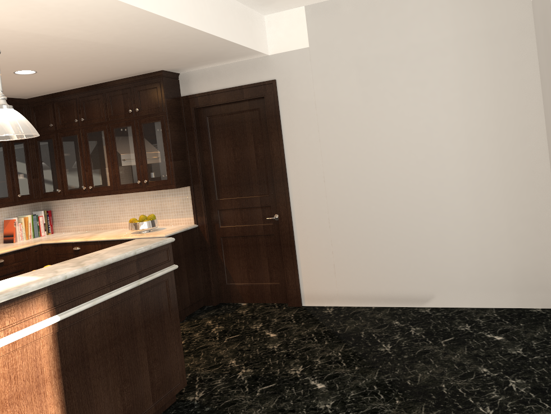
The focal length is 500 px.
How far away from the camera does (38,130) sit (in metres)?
5.89

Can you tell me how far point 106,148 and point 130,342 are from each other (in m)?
3.11

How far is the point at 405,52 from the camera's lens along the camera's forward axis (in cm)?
445

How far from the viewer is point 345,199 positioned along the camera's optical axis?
16.0 ft

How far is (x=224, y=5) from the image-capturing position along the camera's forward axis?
4125 millimetres

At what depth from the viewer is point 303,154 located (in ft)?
16.3

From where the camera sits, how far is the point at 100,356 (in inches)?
108

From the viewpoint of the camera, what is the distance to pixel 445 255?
4580 mm

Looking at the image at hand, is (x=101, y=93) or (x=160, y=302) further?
(x=101, y=93)

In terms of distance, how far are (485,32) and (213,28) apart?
7.65 feet

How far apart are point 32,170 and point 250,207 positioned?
2.75m

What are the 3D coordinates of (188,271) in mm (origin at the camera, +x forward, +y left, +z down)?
(5362, 926, 678)

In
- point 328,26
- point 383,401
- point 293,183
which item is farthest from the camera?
point 293,183

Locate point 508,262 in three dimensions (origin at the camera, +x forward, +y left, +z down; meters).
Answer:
(4.39, -2.03, 0.48)

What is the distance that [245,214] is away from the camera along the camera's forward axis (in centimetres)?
542

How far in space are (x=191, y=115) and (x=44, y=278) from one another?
3244mm

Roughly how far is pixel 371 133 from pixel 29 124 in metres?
3.06

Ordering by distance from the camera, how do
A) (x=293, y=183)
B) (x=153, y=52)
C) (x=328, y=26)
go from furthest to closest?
1. (x=293, y=183)
2. (x=328, y=26)
3. (x=153, y=52)

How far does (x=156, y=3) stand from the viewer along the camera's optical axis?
3.22 metres

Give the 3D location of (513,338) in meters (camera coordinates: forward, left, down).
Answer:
(3.80, -1.77, 0.97)

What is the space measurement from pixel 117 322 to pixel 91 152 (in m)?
3.26

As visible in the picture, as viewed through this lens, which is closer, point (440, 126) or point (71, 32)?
point (71, 32)

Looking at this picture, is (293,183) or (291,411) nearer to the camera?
(291,411)
